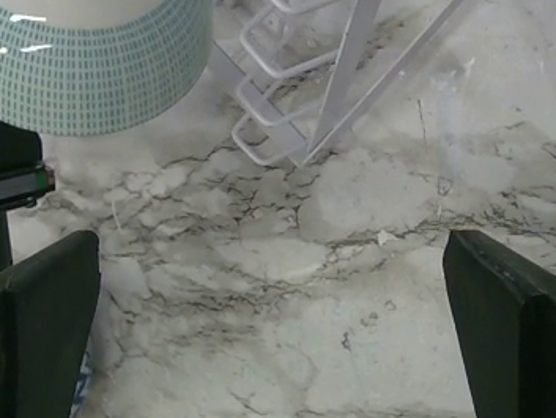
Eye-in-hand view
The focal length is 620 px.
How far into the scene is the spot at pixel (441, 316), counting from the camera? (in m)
0.318 metres
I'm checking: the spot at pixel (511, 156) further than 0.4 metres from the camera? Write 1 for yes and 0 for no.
0
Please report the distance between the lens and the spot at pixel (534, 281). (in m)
0.105 metres
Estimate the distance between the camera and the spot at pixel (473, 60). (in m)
0.282 metres
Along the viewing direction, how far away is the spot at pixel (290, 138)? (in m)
0.343 metres
